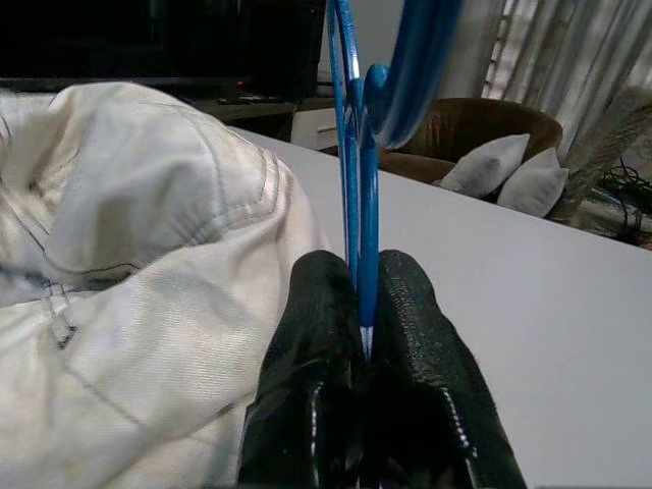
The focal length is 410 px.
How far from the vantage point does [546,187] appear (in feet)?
3.46

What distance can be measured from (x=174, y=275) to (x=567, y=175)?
1.17 metres

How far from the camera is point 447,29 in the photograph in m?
0.06

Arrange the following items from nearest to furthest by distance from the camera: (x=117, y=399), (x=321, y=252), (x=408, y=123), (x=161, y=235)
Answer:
(x=408, y=123) < (x=321, y=252) < (x=117, y=399) < (x=161, y=235)

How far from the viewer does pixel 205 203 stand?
182 millimetres

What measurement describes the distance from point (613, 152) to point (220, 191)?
3.670ft

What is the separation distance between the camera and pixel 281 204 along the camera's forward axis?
190mm

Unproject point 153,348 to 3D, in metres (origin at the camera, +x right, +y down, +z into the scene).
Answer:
(-0.059, 0.037, 0.141)

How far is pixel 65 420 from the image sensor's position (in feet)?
0.43

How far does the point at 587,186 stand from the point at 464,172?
0.30m

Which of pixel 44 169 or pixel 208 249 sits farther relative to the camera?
pixel 44 169

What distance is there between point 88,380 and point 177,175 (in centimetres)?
9.0

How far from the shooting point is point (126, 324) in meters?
0.14

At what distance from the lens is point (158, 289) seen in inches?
6.00

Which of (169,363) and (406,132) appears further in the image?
(169,363)

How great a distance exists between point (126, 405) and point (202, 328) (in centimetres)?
3.3

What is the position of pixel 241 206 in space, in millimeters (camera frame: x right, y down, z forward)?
(-37, -15, 181)

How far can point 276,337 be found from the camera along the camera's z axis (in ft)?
0.23

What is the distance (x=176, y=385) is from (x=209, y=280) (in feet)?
0.12

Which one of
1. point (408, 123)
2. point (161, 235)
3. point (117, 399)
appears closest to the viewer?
point (408, 123)

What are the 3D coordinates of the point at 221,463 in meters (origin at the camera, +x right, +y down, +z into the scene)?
(-0.037, 0.078, 0.146)

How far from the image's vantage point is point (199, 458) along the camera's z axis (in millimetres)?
142
